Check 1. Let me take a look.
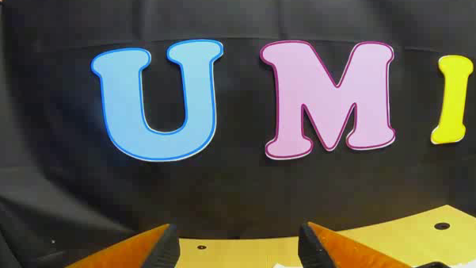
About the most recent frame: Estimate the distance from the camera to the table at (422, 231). 22.1 inches
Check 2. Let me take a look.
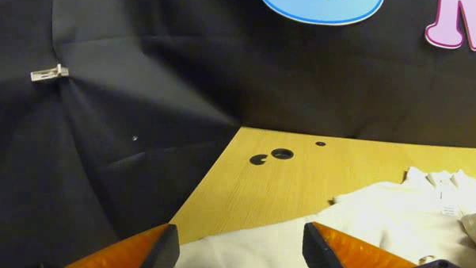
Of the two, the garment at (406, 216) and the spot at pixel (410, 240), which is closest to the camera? the spot at pixel (410, 240)
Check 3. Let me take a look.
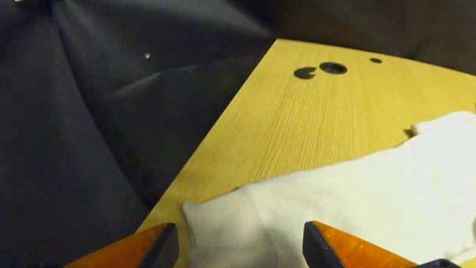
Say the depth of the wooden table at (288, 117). 12.8 inches
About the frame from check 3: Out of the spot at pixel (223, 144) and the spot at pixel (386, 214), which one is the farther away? the spot at pixel (223, 144)
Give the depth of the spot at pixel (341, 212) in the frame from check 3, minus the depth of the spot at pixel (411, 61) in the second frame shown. -10.6 inches
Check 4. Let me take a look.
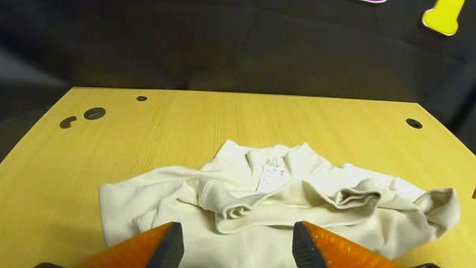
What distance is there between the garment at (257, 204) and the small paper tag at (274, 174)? 4.7 inches
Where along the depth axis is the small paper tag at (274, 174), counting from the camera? 16.0 inches
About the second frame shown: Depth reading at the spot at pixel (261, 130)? 28.0 inches
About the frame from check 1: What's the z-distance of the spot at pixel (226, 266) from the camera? 22.8 inches
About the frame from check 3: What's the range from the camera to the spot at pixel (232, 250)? 7.0 inches
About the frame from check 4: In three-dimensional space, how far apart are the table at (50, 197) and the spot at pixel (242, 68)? 19.0 inches
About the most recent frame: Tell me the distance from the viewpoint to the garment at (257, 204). 11.6 inches
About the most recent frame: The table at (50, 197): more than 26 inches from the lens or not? no
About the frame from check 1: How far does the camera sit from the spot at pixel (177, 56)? 21.5 inches
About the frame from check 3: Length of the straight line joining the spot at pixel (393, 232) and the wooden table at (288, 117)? 8.1 inches
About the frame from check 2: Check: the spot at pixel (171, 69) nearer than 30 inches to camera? yes
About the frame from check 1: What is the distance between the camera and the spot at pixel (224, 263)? 23.4 inches
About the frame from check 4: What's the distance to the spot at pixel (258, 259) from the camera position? 10.2 inches
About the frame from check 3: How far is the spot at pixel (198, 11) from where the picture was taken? 18.0 inches
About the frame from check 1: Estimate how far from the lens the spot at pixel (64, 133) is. 23.2 inches
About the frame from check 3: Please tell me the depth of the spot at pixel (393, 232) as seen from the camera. 7.0 inches
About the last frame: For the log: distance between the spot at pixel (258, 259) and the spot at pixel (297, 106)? 18.1 inches
